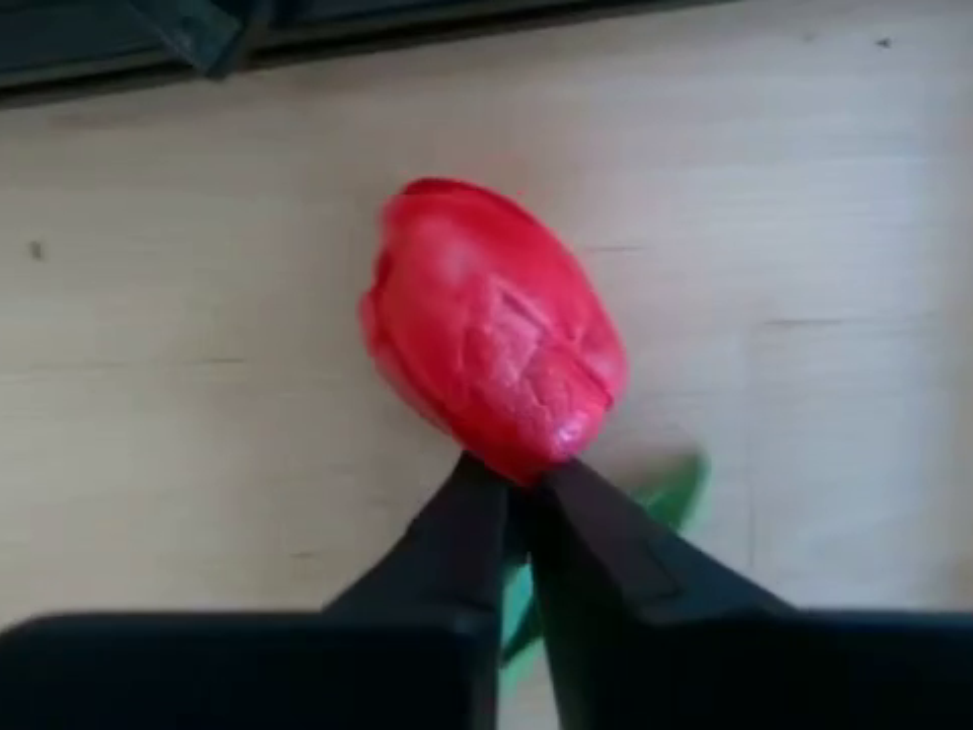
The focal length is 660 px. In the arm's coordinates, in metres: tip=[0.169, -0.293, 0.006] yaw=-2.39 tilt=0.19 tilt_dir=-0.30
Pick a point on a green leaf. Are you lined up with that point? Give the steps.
Green leaf: pixel (676, 497)
Spot straight below the gripper: (513, 441)
Gap right in the image ≈ 0.031 m
Gap up in the image ≈ -0.010 m
Image right, in the arm's axes = (cos(yaw), sin(yaw)) = (cos(-2.39), sin(-2.39)) = (-0.731, -0.683)
Image up, in the arm's axes = (-sin(yaw), cos(yaw)) = (0.683, -0.731)
Move = gap right · image right + gap up · image up = 0.031 · (-0.731, -0.683) + (-0.010) · (0.683, -0.731) = (-0.029, -0.014) m
Target = tip + move = (0.169, -0.293) + (-0.029, -0.014) = (0.140, -0.307) m
Length of the move = √((-0.029)² + (-0.014)²) = 0.032 m
Lined up (within 0.02 m)? 0.032 ≥ 0.02, so no
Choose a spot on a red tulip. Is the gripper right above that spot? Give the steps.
Red tulip: pixel (493, 355)
Spot straight below the gripper: (513, 441)
Gap right in the image ≈ -0.003 m
Gap up in the image ≈ 0.022 m
Image right, in the arm's axes = (cos(yaw), sin(yaw)) = (cos(-2.39), sin(-2.39)) = (-0.731, -0.683)
Image up, in the arm's axes = (-sin(yaw), cos(yaw)) = (0.683, -0.731)
Move = gap right · image right + gap up · image up = -0.003 · (-0.731, -0.683) + 0.022 · (0.683, -0.731) = (0.017, -0.014) m
Target = tip + move = (0.169, -0.293) + (0.017, -0.014) = (0.186, -0.307) m
Length of the move = √(0.017² + (-0.014)²) = 0.022 m
Lined up (within 0.02 m)? 0.022 ≥ 0.02, so no
